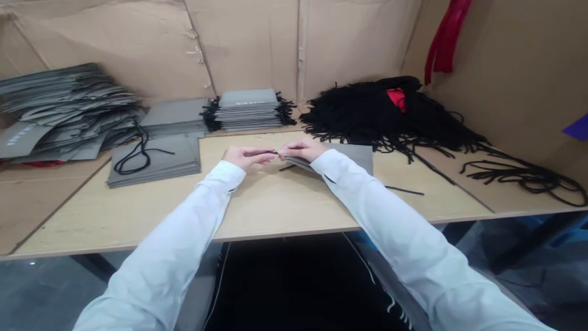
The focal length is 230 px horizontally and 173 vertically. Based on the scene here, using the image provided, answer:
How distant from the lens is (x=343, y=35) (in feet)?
2.02

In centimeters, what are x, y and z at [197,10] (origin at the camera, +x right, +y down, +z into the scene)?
(-24.8, -53.5, 49.5)

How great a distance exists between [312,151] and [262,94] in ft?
1.45

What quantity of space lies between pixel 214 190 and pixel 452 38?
0.66 meters

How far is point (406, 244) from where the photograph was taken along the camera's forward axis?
0.33 meters

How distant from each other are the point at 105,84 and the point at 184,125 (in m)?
0.29

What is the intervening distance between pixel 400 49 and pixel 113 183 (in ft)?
2.88

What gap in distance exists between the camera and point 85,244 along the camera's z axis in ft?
1.08

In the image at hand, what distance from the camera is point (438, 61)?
1.832 feet

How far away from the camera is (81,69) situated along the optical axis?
463 millimetres

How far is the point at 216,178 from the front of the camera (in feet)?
1.21

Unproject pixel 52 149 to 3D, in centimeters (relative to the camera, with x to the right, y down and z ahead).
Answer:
(-53.8, -4.3, 45.2)

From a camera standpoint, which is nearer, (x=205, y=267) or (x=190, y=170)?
(x=190, y=170)

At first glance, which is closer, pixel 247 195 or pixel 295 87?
pixel 247 195

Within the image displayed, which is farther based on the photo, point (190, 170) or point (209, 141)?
point (209, 141)

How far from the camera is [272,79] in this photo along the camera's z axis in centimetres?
70.4

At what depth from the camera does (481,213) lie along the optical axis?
0.41m

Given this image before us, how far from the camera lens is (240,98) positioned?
2.279 feet

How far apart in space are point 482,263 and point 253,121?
1124 millimetres

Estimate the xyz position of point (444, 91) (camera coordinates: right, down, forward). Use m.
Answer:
(0.395, -0.261, 0.630)

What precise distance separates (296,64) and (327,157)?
477 millimetres
